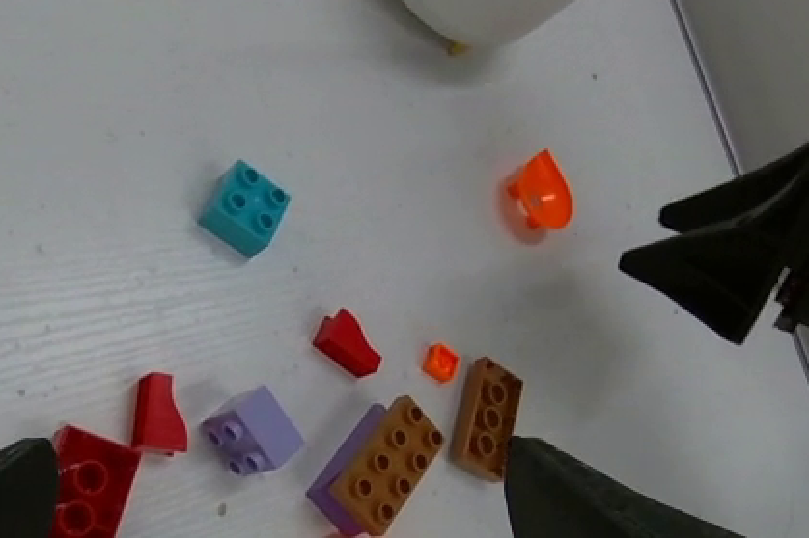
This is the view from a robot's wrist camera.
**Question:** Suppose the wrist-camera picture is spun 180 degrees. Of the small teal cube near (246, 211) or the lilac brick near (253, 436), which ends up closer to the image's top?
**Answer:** The lilac brick.

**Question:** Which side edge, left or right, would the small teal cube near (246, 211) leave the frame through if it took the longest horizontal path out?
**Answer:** Right.

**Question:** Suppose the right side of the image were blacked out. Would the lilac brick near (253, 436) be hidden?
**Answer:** No.

